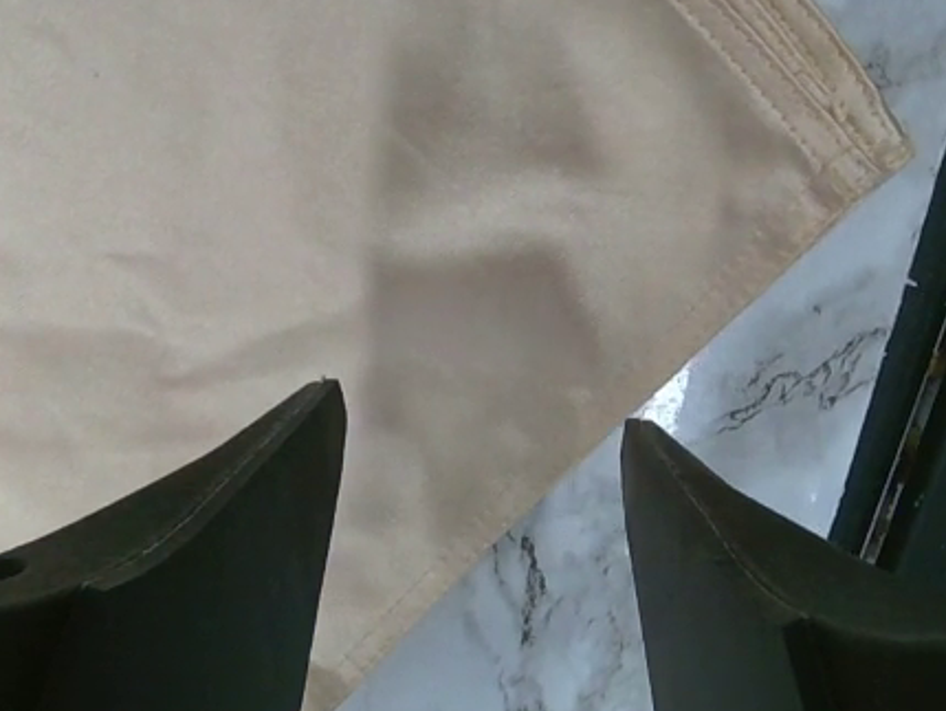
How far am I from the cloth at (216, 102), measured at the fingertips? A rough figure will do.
4 inches

